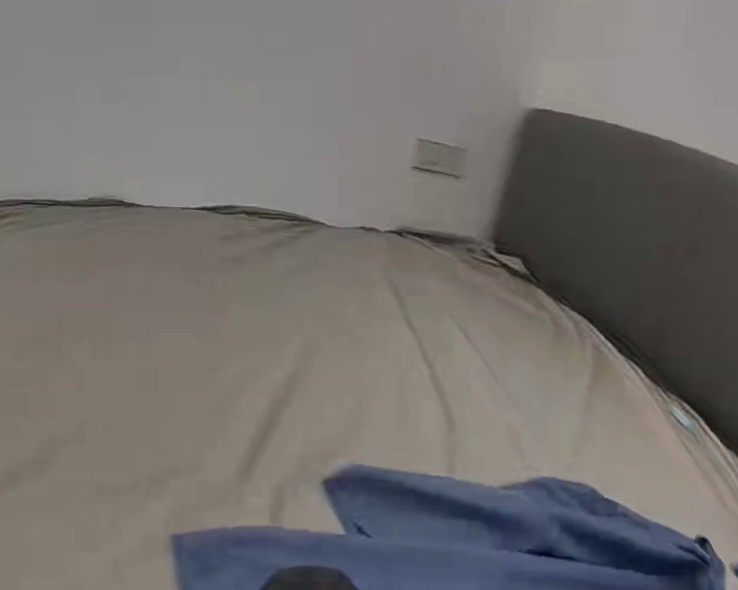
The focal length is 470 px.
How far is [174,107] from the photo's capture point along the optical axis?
112.0 cm

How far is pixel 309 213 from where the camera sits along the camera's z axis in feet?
4.546

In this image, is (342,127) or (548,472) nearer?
(548,472)

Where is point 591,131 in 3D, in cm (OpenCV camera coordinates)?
(60.8, -45.7, 116.8)

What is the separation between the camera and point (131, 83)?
1.048 metres

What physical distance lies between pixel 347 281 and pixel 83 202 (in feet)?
2.549

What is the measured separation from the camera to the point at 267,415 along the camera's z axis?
0.528 m

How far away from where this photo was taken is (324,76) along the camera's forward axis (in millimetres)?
1223

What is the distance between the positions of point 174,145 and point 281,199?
0.339m

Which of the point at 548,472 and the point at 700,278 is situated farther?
the point at 700,278

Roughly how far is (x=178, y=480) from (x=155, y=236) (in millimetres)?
738

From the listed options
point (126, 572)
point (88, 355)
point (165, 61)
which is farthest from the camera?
point (165, 61)

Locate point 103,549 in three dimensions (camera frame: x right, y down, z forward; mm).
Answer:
(-218, 206, 305)

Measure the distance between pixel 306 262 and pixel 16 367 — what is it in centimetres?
65.1

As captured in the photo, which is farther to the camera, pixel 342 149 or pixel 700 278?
pixel 342 149

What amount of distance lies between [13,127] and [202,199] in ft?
1.881

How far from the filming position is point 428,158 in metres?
1.431

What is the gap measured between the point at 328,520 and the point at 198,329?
14.73 inches

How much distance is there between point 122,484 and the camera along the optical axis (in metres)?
0.374

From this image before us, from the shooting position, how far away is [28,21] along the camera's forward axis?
86.5 cm

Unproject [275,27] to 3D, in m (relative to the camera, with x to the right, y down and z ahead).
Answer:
(-0.224, -0.717, 1.119)

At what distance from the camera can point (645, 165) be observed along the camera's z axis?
1.000 m

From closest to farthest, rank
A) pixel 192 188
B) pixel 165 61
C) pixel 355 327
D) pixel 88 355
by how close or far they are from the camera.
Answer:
1. pixel 88 355
2. pixel 355 327
3. pixel 165 61
4. pixel 192 188
